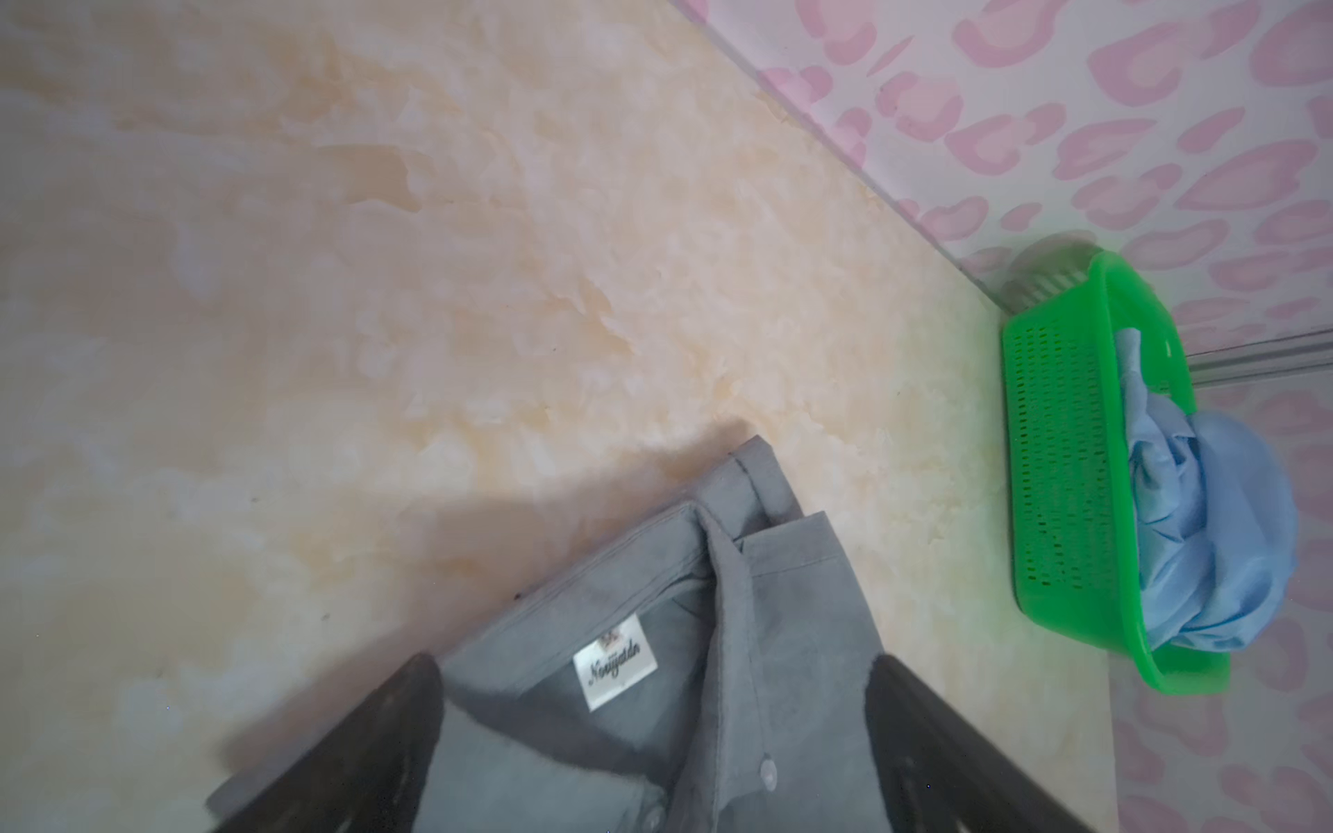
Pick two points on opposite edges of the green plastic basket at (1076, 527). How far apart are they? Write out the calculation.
Actual span ≈ 37.2 cm
Edges: (1074, 263), (1126, 653)
Span in pixels = √((1126 - 1074)² + (653 - 263)²) = 393 px
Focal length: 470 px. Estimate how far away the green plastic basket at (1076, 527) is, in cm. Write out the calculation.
Depth = focal length × actual span / span in pixels = 470 × 37.2 / 393 = 44.5 cm
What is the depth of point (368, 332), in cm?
20.2
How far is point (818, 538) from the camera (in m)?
0.26
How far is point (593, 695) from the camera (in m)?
0.21
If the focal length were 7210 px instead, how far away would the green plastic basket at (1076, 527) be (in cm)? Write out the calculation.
Depth = focal length × actual span / span in pixels = 7210 × 37.2 / 393 = 682.5 cm
